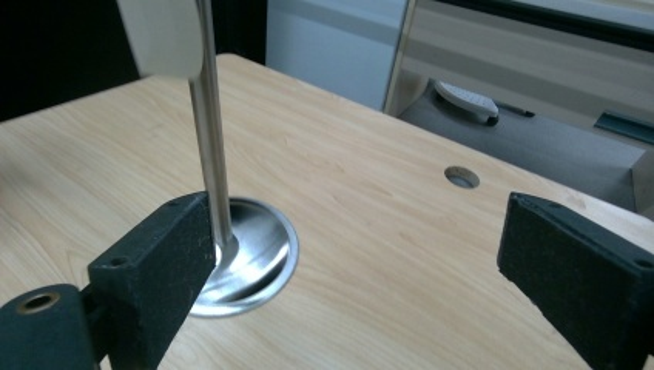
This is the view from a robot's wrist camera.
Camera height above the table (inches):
11.0
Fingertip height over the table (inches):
8.0
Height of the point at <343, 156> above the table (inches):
0.0
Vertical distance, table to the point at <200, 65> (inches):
7.6
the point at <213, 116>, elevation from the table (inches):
6.1
